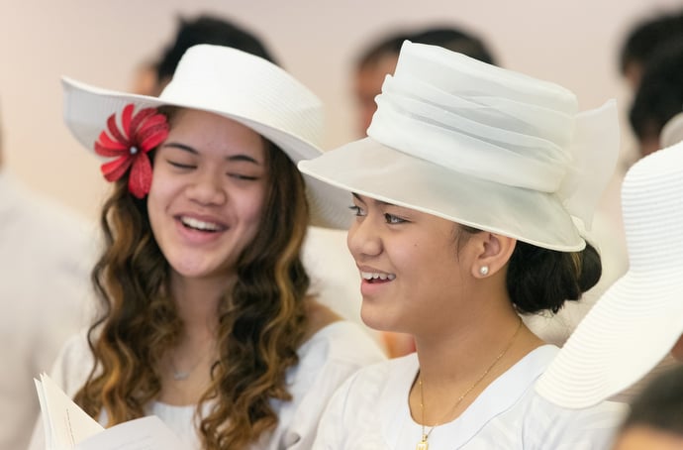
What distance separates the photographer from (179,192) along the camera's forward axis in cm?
409

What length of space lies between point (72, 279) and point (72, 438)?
2.58m

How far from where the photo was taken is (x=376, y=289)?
129 inches

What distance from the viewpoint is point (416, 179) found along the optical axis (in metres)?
3.11

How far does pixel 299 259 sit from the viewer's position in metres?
4.26

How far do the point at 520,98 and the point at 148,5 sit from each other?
5.37 m

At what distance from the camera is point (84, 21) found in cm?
830

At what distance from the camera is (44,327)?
556 cm

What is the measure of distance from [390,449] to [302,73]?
4948 millimetres

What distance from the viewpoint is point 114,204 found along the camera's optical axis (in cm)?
444

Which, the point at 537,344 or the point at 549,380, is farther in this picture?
the point at 537,344

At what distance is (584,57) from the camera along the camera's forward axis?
24.3ft

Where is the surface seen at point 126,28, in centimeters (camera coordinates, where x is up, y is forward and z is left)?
(79, 835, 87)

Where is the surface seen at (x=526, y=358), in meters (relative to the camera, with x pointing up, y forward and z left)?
(-0.21, 3.22, -0.29)

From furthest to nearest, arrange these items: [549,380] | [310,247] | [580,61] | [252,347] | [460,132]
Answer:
[580,61], [310,247], [252,347], [460,132], [549,380]

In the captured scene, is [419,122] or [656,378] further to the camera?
[419,122]

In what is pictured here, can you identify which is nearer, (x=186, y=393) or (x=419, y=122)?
(x=419, y=122)

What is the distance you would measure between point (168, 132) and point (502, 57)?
3.57m

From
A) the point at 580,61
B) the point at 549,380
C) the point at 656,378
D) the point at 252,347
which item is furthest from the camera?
the point at 580,61

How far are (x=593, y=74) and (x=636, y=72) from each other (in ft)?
4.18

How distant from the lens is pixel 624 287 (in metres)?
2.52

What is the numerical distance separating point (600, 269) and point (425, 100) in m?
0.47

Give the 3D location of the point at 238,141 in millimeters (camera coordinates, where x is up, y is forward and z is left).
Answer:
(165, 4073, 204)
